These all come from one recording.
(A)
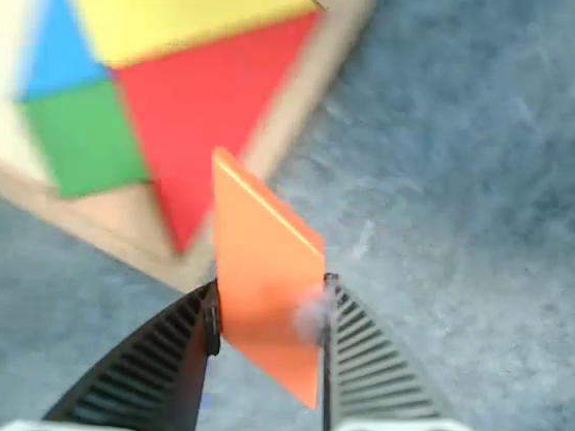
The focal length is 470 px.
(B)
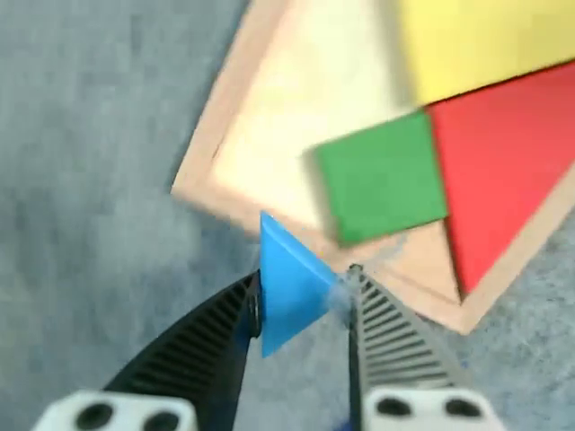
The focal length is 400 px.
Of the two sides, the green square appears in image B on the right.
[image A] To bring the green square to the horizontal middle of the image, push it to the right.
